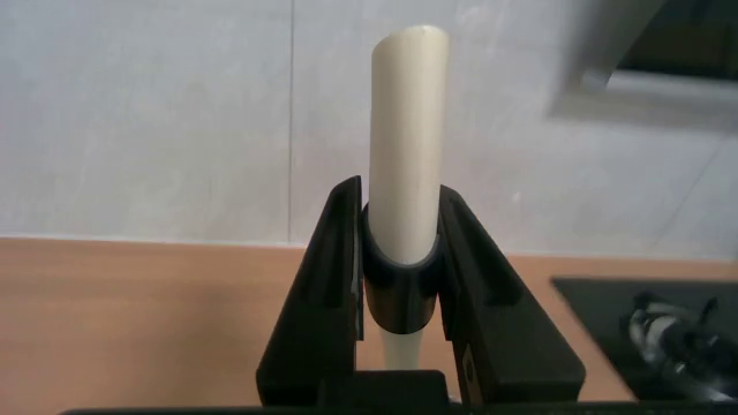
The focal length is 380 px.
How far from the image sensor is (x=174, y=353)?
0.480 metres

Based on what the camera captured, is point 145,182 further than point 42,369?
Yes

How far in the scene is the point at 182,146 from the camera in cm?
61.6

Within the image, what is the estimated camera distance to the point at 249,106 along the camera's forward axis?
59.4 centimetres

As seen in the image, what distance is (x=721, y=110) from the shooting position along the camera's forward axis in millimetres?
627

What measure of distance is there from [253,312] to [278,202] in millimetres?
222

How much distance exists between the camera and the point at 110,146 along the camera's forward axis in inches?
23.64

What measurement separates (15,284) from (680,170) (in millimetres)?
1126

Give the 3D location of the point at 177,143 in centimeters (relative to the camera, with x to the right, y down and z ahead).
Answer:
(-31.6, -11.2, 61.3)

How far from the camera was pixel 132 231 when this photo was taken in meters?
0.689

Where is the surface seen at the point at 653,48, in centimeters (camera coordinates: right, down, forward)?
(36.2, -20.7, 46.9)

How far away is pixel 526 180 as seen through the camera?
736 mm

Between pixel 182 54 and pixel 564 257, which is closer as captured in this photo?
pixel 182 54

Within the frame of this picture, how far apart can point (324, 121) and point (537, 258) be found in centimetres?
53.3

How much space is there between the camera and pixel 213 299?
564 millimetres

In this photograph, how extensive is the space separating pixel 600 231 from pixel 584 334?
0.291 metres
